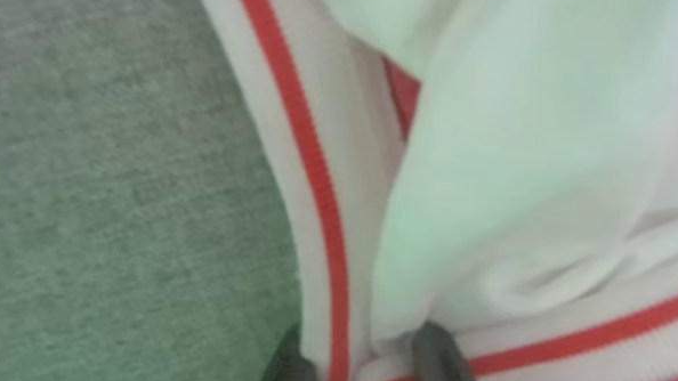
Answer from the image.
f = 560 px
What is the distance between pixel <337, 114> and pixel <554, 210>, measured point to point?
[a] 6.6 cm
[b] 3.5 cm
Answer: [b] 3.5 cm
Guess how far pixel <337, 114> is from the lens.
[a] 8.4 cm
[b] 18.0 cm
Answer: [a] 8.4 cm
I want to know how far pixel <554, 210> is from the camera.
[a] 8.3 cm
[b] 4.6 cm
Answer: [a] 8.3 cm
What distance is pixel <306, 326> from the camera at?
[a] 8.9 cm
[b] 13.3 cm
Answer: [a] 8.9 cm
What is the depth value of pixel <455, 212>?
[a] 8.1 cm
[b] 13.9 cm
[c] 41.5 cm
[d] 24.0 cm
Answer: [a] 8.1 cm
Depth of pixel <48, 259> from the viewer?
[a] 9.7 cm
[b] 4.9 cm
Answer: [a] 9.7 cm
